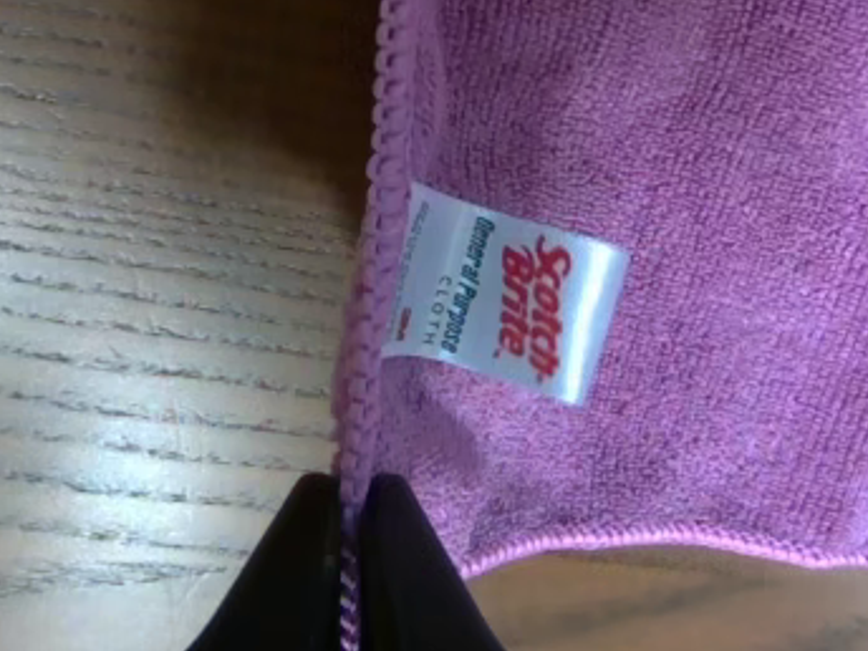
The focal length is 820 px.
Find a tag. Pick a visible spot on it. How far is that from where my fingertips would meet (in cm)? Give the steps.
Where the fingertips would meet: at (340, 513), depth ≈ 9.5 cm
Tag: at (510, 283), depth ≈ 13.4 cm
Forward = object depth - fingertip depth = 13.4 - 9.5 = 3.9 cm
Right of the fingertips ≈ 2.7 cm
Down from the fingertips ≈ -2.4 cm
Distance = sqrt(forward^2 + right^2 + down^2) = sqrt(3.9^2 + 2.7^2 + (-2.4)^2) = 5.3 cm
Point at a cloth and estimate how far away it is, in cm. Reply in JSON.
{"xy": [763, 31], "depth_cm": 13.0}
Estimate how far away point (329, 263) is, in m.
0.136
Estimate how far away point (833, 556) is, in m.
0.159
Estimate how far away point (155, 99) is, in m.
0.123
